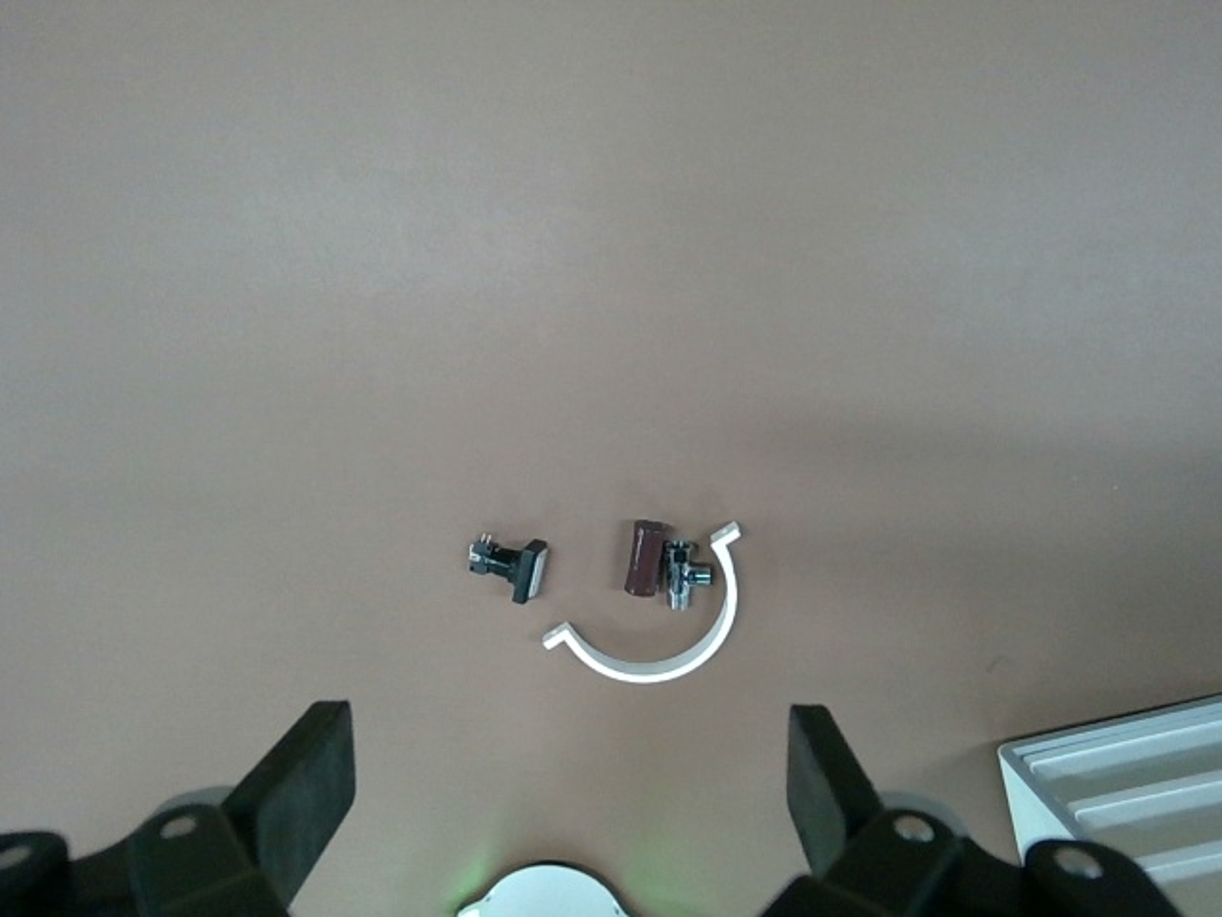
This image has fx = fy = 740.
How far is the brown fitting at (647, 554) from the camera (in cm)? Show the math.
True size ≈ 6.6 cm
Edges: (641, 597), (653, 522)
Apparent size = √((653 − 641)² + (597 − 522)²) = 76 px
Depth = focal length × true size ÷ apparent size = 740 × 6.6 ÷ 76 = 64.3 cm
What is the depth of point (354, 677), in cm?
68.9
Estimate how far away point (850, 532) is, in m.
0.643
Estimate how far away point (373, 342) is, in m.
0.625
